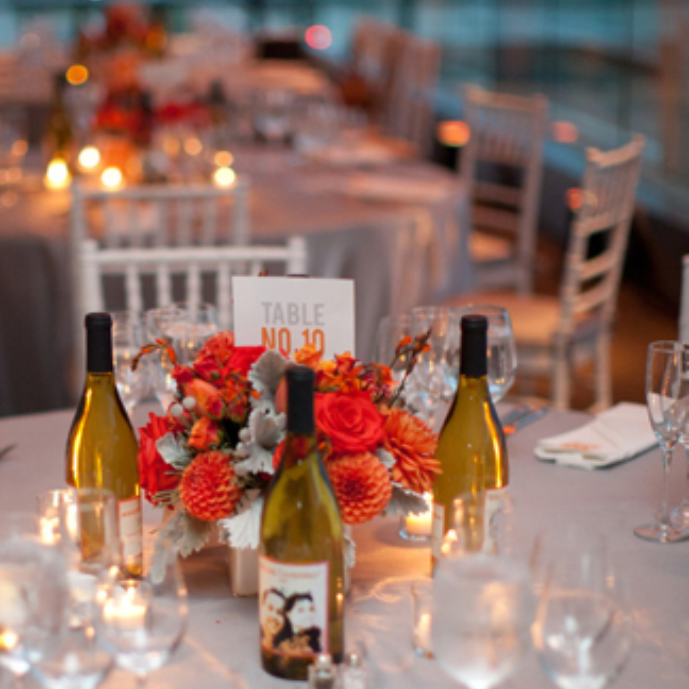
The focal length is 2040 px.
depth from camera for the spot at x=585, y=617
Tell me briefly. Maybe 1.55 meters.
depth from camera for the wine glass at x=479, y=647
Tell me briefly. Maybe 1.53 meters.
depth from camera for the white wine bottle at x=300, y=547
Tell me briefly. Maybe 1.78 meters.
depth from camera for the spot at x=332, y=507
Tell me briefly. Maybe 1.78 meters.
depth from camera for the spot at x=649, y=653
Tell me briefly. Maybe 1.80 meters.
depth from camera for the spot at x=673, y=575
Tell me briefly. Maybe 1.98 meters.
